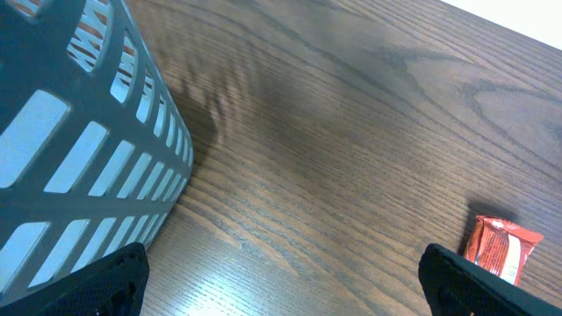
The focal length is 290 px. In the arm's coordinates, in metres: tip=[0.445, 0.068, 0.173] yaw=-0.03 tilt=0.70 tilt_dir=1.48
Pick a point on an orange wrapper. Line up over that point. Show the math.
Orange wrapper: pixel (502, 242)
Going straight down, the gripper lands at: (270, 240)
Error right in the image ≈ 0.201 m
Error up in the image ≈ 0.001 m
Image right, in the arm's axes = (cos(yaw), sin(yaw)) = (cos(-0.03), sin(-0.03)) = (1.000, -0.030)
Image up, in the arm's axes = (-sin(yaw), cos(yaw)) = (0.030, 1.000)
Move = error right × image right + error up × image up = 0.201 × (1.000, -0.030) + 0.001 × (0.030, 1.000) = (0.201, -0.005) m
New position = tip + move = (0.445, 0.068) + (0.201, -0.005) = (0.646, 0.063) m
Length of the move = √(0.201² + (-0.005)²) = 0.201 m
Lined up before the move (within 0.02 m)? 0.201 ≥ 0.02, so no
